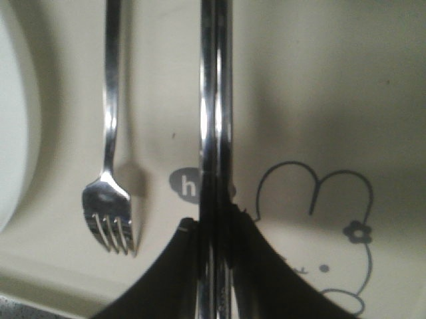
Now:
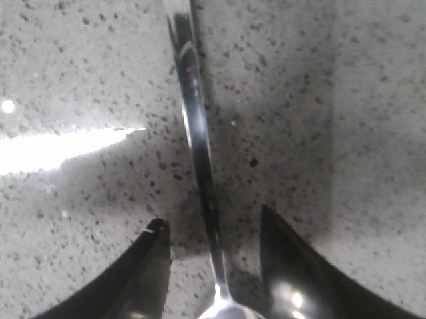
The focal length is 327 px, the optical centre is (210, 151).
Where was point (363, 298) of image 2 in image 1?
on the gripper
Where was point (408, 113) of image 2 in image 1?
out of view
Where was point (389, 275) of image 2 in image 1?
out of view
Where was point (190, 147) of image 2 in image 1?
out of view
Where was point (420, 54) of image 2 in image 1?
out of view
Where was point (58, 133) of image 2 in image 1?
out of view
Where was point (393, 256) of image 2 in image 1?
out of view
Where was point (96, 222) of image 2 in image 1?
out of view
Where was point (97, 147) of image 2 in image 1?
out of view
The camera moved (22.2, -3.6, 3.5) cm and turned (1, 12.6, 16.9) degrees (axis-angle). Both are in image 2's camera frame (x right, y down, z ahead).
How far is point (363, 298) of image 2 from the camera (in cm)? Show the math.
Match in image 1: it moves with the camera, so can't triangulate
Depth by eye ≈ 6.6 cm
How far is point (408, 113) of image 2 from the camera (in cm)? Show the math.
Match in image 1: out of view, so can't triangulate
Depth by eye ≈ 12.7 cm
